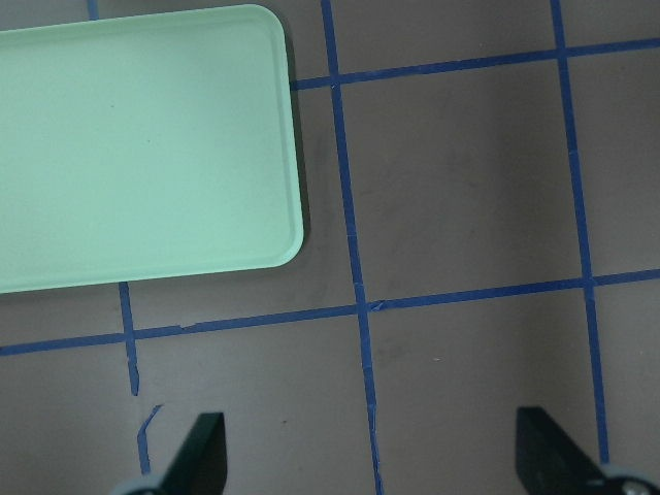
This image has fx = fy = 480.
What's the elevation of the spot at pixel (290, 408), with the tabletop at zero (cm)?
0.0 cm
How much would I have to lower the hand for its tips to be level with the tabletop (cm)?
34.1 cm
